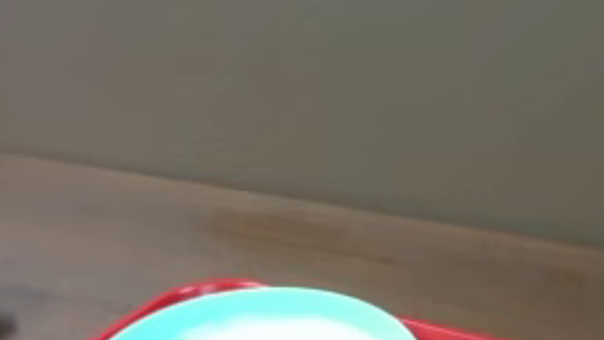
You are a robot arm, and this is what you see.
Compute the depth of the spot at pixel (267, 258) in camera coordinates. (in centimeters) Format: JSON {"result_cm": 59.7}
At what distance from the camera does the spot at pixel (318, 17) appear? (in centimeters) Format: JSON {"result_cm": 65.5}
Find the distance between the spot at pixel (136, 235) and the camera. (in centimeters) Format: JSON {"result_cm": 64.9}
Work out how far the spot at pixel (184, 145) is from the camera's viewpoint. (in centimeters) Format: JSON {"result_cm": 75.9}
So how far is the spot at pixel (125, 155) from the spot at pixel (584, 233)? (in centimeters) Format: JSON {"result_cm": 45.6}
